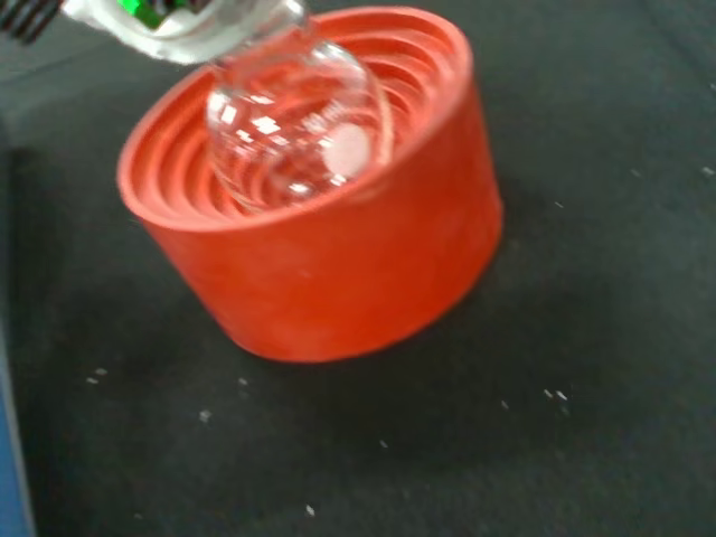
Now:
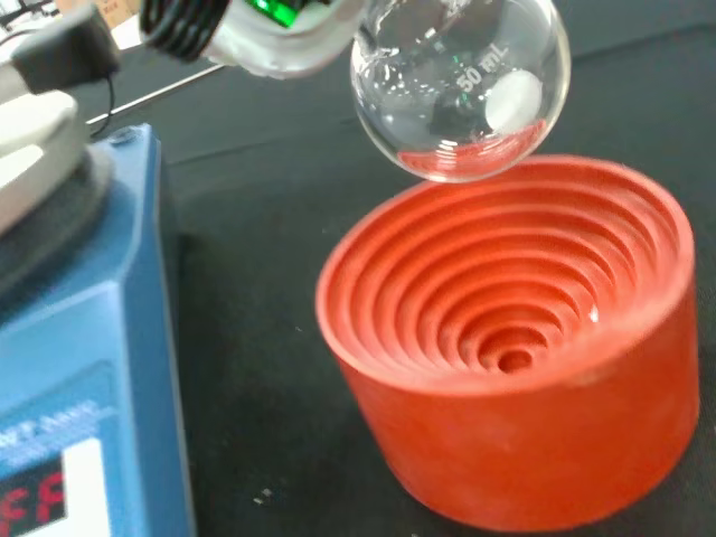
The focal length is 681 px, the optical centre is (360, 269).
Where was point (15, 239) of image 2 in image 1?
out of view
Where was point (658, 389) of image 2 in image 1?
[441, 205]
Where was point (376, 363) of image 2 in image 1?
[178, 216]
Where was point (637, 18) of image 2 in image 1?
out of view
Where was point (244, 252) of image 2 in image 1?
[77, 158]
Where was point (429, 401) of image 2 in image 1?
[223, 237]
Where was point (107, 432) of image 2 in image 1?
out of view
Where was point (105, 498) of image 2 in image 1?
out of view
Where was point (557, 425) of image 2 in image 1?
[347, 245]
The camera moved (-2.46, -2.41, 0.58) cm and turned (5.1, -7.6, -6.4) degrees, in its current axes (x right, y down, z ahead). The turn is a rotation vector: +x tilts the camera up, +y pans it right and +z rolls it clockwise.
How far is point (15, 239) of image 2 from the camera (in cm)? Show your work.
In image 1: out of view, so can't triangulate
Depth by eye ≈ 20.9 cm
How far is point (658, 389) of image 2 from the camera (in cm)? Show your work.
In image 1: (441, 205)
Lens distortion: small
With the camera's turn undone = (441, 205) rotated by (-5.1, 7.6, 6.4) degrees = (537, 280)
Parallax in x = 537 - 658 = -121 px
Pixels from centre = 537 - 360 = 177 px
Depth = (focal length * move right - pixels from centre * move ahead) / parallax = (681 * (-2.46) - 177 * 0.58) / (-121) = (-1675.26 - 102.66) / (-121) = -1777.92 / (-121) = 14.7 cm
